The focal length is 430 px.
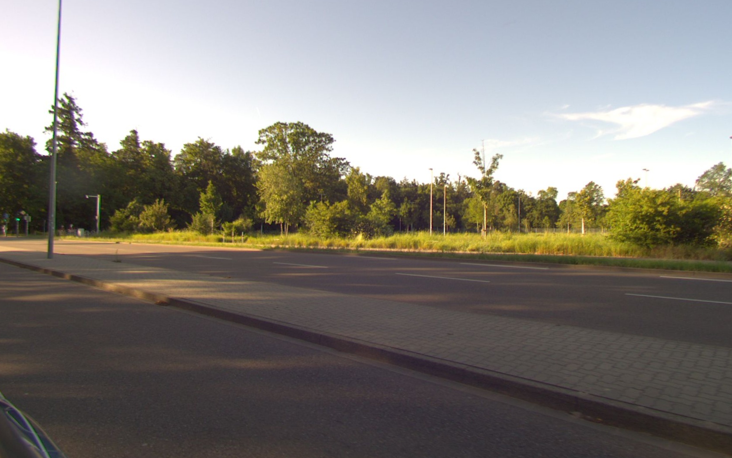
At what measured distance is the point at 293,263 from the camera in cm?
1574

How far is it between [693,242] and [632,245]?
2153mm

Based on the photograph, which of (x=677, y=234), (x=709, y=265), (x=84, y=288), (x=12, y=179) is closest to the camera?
(x=84, y=288)

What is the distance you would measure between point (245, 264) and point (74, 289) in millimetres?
6129

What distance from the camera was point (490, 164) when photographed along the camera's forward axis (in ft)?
81.9

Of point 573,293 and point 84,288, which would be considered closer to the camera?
point 573,293

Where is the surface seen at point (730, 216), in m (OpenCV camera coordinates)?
(15.05, -0.51, 17.47)

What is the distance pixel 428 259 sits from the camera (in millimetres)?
16520

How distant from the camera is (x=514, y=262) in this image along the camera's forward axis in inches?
571

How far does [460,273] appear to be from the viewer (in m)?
11.8

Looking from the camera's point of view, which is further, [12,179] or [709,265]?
[12,179]

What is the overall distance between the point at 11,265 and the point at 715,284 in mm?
23158

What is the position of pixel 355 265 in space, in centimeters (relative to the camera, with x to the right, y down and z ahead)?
(-35, 119, 1452)

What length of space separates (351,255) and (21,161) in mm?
85093

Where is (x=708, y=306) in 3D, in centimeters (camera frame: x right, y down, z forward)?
(547, 120, 683)

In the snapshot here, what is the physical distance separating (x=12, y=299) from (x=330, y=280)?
6683 mm

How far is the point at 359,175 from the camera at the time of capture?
1324 inches

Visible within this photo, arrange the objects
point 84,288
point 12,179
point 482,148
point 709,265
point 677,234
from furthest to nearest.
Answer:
point 12,179
point 482,148
point 677,234
point 709,265
point 84,288

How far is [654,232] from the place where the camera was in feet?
59.6

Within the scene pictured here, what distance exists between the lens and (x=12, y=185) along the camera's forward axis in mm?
75559

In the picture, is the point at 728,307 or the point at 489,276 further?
the point at 489,276

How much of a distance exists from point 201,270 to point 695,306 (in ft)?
42.4

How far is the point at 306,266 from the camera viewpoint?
583 inches
